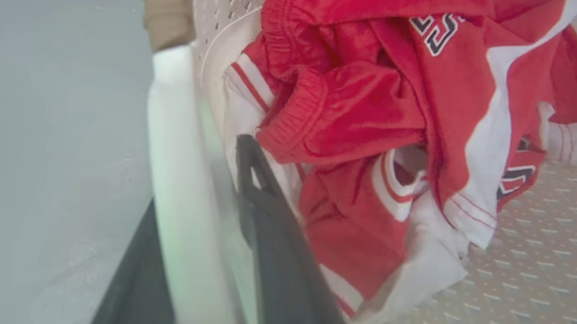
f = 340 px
Operator: Where along the depth axis is the spot at pixel (40, 322), counting from the camera? Use inches.
Robot: 8.8 inches
Operator: Range to the spot at pixel (325, 100)? Use inches.
Robot: 6.1 inches
Operator: the depth at the spot at pixel (44, 140)? Use inches.
Robot: 8.9 inches
Operator: Measure how far the spot at pixel (116, 195) and the spot at pixel (40, 322) are from each other. Use inches.
Robot: 4.0 inches
